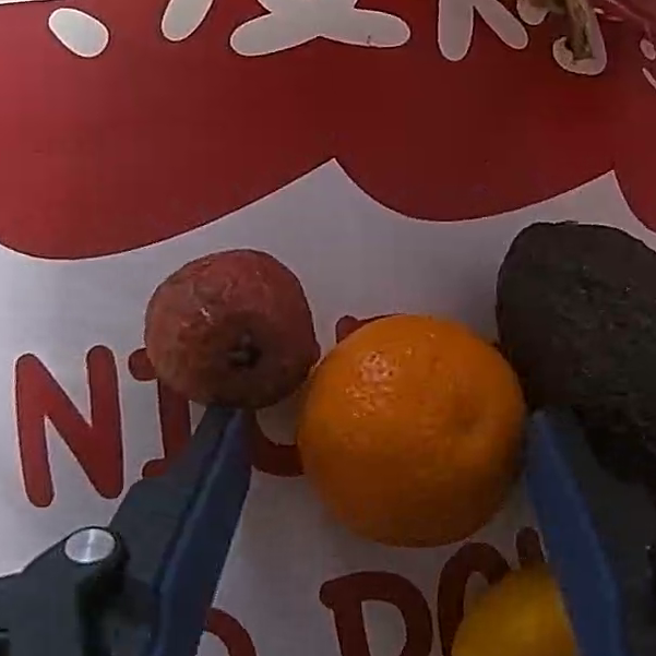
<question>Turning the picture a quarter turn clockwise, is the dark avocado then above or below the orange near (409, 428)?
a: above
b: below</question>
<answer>b</answer>
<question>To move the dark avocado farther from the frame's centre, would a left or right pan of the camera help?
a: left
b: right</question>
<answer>a</answer>
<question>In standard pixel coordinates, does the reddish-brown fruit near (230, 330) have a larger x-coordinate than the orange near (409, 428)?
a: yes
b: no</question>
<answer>b</answer>
